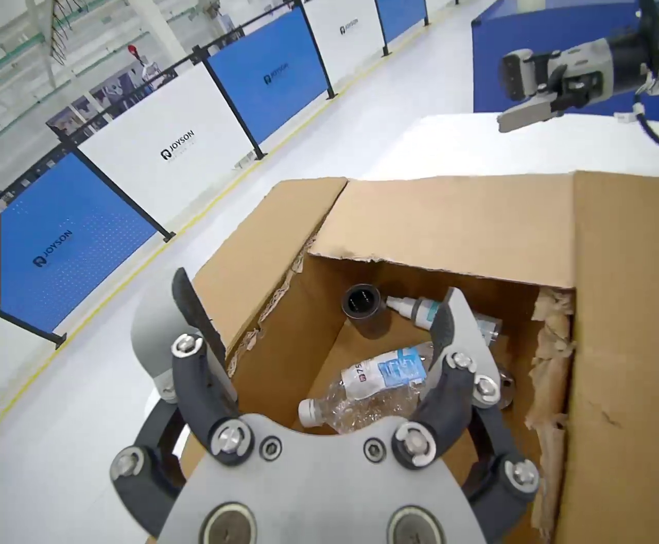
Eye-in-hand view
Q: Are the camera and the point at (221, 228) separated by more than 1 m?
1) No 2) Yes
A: 2) Yes
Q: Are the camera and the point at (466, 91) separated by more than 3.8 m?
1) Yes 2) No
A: 2) No
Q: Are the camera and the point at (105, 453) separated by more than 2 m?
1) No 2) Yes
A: 1) No
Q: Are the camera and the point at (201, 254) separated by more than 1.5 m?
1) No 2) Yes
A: 2) Yes
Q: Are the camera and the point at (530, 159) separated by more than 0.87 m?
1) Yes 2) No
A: 2) No
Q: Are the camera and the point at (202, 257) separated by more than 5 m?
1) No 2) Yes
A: 1) No
